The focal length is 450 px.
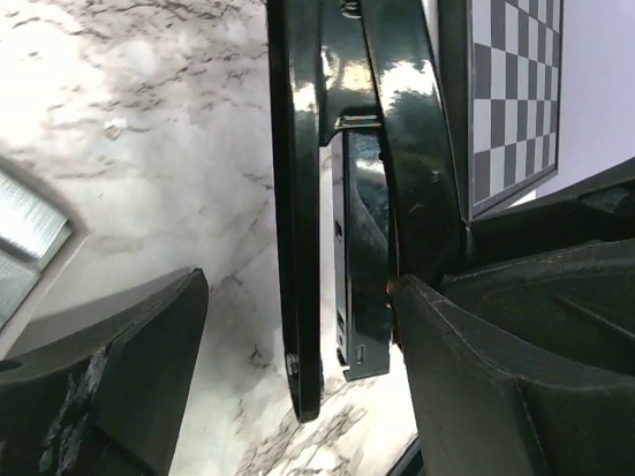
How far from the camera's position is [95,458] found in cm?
7.8

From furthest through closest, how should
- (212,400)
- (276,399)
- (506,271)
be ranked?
(276,399) → (212,400) → (506,271)

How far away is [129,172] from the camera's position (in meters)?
0.131

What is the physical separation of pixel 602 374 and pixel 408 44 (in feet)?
0.303

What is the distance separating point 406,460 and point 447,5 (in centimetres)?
29.7

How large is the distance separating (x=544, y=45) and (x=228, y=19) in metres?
0.400

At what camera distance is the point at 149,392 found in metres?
0.101

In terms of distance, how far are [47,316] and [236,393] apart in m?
0.079

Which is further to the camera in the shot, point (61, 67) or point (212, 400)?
point (212, 400)

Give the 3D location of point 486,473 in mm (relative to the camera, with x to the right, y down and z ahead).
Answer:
(27, 38, 73)

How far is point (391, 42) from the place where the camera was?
0.121 m

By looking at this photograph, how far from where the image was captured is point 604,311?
12.7cm

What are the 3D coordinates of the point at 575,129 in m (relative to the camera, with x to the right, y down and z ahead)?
(0.310, -0.130, 0.535)

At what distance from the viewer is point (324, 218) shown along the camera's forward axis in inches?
8.16

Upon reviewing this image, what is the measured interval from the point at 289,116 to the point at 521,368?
0.077 m

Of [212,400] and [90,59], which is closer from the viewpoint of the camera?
[90,59]

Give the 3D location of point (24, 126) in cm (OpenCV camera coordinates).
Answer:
(-7.1, -2.7, 10.8)

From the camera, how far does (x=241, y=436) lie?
0.177 metres

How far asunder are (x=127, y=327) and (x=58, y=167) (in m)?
0.048

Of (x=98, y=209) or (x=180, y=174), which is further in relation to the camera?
(x=180, y=174)

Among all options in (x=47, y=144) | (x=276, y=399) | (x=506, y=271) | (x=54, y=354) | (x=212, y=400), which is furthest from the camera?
(x=276, y=399)

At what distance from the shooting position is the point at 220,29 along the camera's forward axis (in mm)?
152

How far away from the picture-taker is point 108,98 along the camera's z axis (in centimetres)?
12.4
